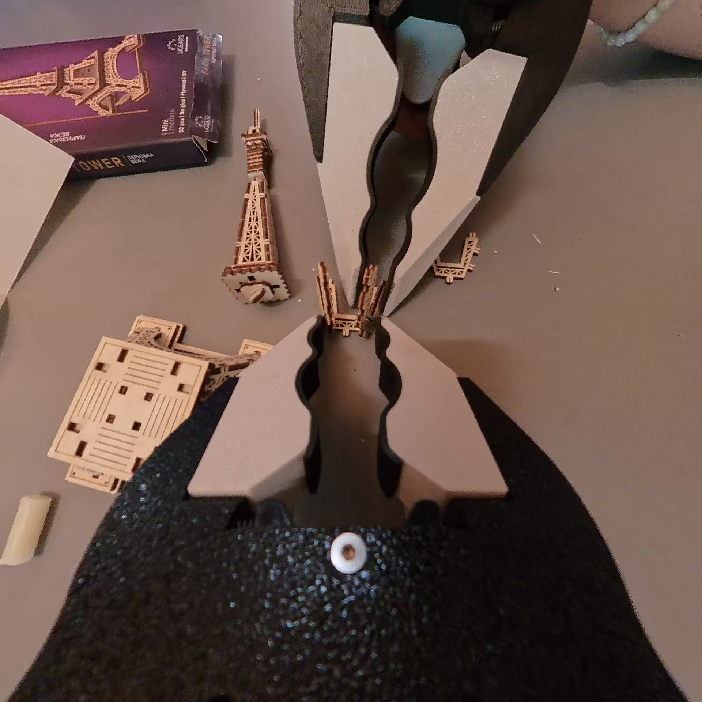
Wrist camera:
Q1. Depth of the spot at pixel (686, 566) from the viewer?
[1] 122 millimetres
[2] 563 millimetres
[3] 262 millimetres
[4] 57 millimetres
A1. 1

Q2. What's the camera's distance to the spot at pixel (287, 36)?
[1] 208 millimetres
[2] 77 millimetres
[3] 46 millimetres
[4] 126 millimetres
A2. 1

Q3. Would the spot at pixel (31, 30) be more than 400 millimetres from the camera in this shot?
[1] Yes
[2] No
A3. 2

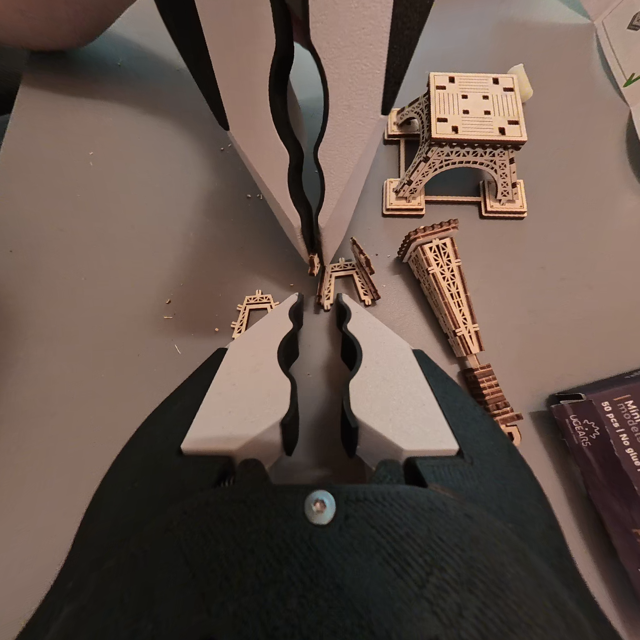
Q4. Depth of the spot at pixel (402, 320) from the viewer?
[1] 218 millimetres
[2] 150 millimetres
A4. 2

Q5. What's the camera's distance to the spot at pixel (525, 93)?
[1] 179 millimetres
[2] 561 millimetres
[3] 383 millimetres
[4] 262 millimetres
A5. 1

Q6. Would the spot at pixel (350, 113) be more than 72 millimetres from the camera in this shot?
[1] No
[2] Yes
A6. 2

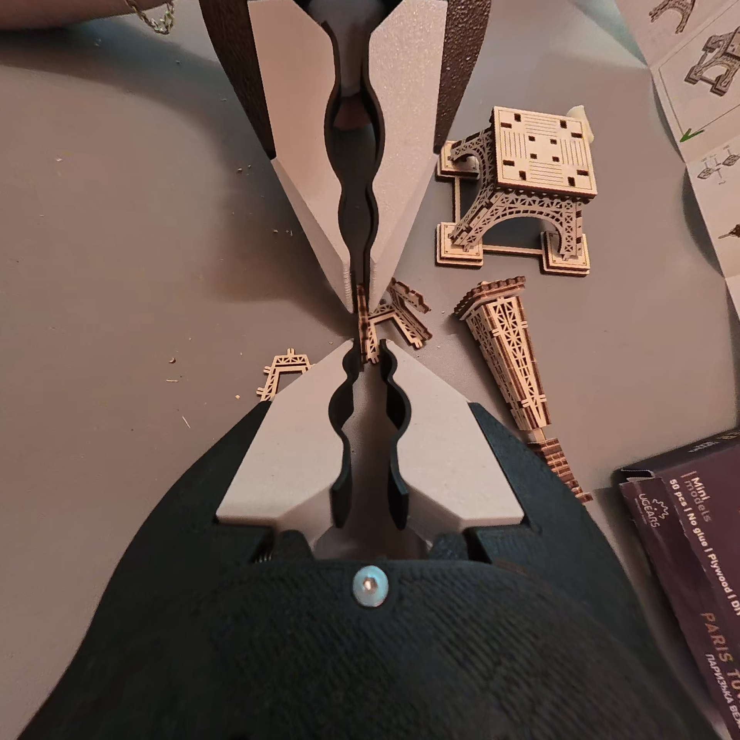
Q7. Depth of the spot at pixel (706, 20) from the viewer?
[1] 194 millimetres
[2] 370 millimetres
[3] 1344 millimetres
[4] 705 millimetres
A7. 1

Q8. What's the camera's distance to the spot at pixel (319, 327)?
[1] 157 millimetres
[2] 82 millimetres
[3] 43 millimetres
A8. 1

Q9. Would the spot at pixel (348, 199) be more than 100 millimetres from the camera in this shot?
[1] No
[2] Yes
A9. 2

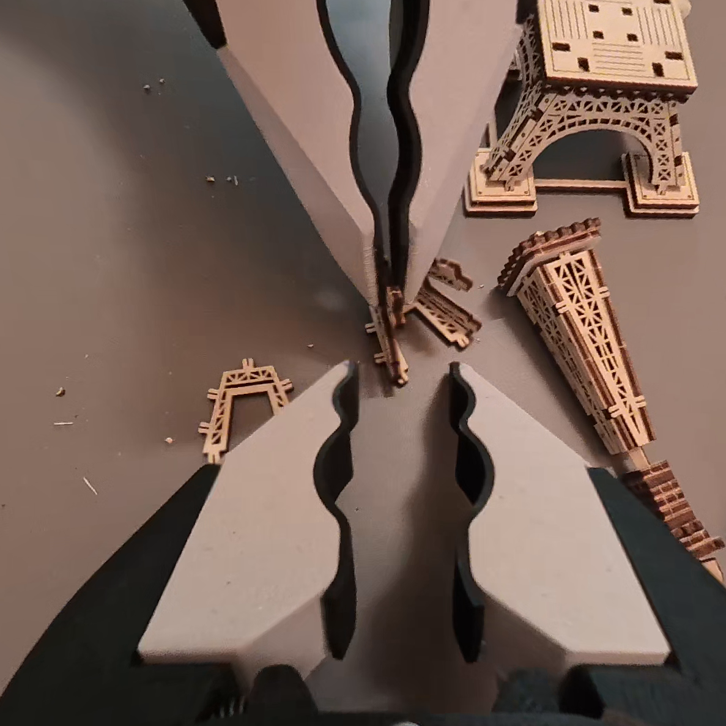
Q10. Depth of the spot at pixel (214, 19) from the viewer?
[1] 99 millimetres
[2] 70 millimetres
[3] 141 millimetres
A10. 1

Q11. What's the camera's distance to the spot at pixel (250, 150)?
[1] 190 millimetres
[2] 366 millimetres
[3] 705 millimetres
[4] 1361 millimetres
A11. 1

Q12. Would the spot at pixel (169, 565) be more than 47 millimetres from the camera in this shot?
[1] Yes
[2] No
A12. 1

